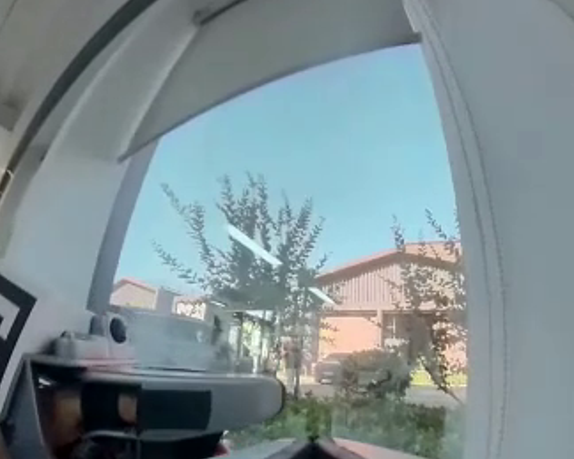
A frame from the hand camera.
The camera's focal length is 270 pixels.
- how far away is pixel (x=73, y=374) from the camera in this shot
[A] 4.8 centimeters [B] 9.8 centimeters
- B
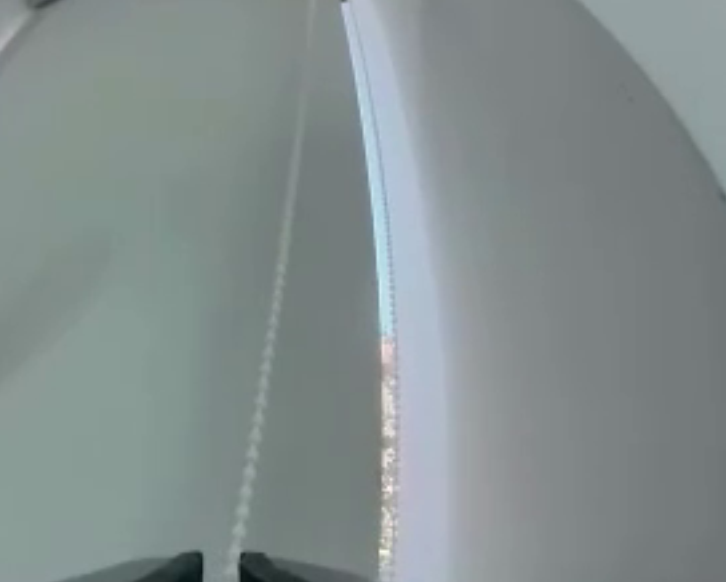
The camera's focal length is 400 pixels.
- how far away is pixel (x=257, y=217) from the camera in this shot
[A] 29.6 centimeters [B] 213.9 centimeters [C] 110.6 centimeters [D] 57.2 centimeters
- A
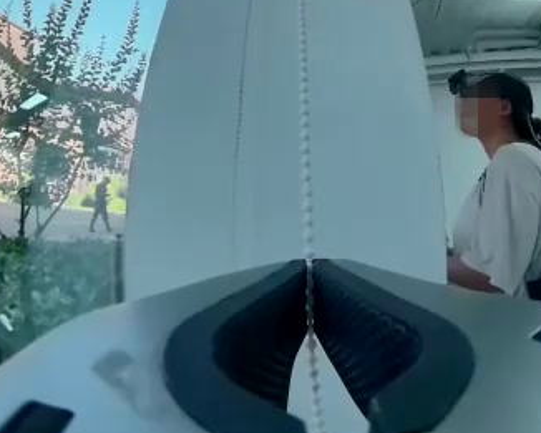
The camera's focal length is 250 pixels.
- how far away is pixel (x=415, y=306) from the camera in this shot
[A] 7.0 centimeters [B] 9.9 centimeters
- A
